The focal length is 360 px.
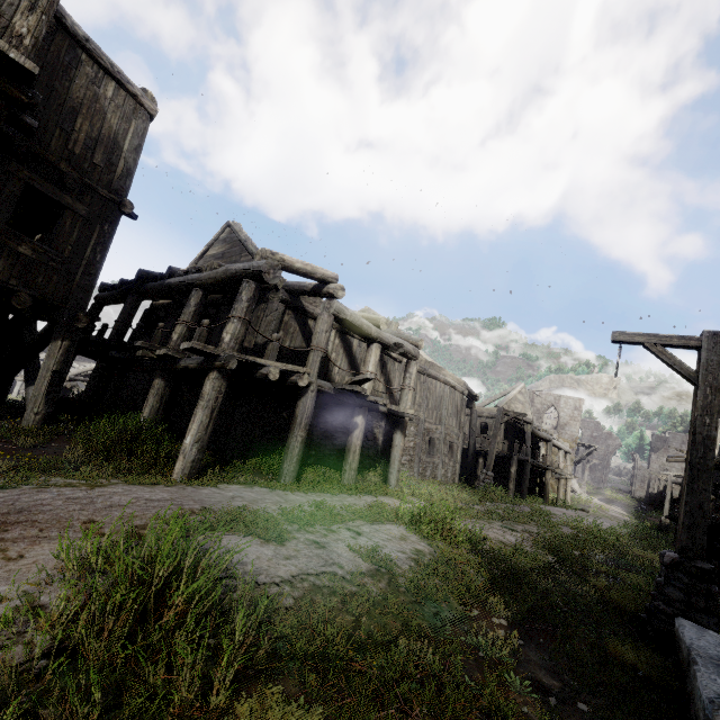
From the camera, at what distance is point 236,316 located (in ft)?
25.1

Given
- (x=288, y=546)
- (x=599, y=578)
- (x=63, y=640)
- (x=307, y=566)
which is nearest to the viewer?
(x=63, y=640)

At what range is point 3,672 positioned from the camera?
2051mm

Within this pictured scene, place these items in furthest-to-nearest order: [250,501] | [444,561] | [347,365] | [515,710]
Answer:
1. [347,365]
2. [250,501]
3. [444,561]
4. [515,710]

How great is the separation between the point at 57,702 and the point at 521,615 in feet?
16.3

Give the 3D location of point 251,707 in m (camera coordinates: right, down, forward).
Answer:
(-0.68, 2.17, 2.25)

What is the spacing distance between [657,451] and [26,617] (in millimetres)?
78276

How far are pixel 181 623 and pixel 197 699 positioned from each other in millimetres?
492

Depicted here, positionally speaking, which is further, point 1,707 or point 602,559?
point 602,559

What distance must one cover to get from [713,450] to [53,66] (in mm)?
14001

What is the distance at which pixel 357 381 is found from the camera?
381 inches

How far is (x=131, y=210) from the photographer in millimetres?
8547

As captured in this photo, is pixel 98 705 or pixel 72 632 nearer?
pixel 98 705

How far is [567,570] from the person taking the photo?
7.64 meters

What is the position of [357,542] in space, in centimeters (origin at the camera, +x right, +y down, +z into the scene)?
(-4, 272, 536)

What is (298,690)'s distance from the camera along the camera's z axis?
265 centimetres

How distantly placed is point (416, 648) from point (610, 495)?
6092 cm

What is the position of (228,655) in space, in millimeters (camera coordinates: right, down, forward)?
(-884, 1992, 2428)

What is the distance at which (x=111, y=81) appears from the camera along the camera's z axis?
825 cm

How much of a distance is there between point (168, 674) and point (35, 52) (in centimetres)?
843

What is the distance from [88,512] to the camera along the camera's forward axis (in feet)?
13.6

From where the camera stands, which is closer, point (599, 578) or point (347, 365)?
point (599, 578)

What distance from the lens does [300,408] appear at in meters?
8.80
